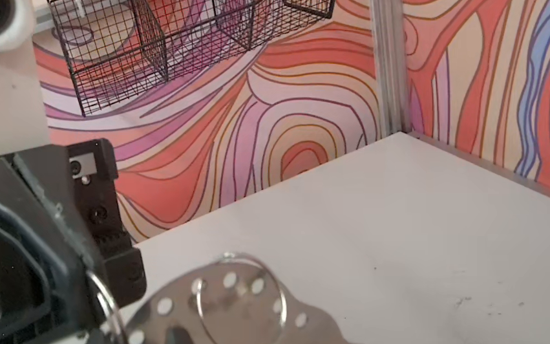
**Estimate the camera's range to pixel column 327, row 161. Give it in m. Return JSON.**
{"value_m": 0.837}

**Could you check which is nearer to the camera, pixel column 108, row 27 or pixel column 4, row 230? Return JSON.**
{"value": "pixel column 4, row 230"}

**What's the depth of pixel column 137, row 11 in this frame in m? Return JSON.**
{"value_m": 0.591}

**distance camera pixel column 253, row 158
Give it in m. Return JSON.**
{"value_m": 0.825}

